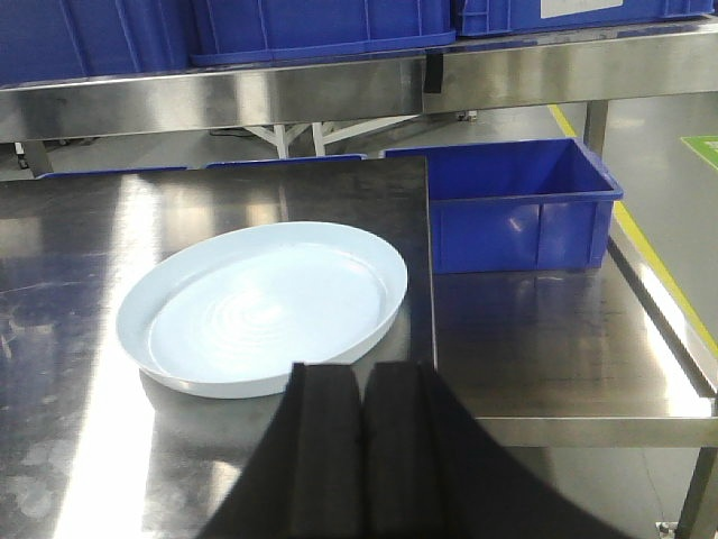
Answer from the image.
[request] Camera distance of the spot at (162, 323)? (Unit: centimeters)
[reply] approximately 36.3 centimeters
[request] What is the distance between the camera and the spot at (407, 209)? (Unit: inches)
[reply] approximately 19.6 inches
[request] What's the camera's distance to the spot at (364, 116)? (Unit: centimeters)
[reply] approximately 57.8 centimeters
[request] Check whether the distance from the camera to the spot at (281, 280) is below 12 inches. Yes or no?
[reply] no
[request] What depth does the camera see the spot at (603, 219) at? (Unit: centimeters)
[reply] approximately 97.0 centimeters
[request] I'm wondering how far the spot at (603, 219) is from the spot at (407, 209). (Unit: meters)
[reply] approximately 0.605 meters
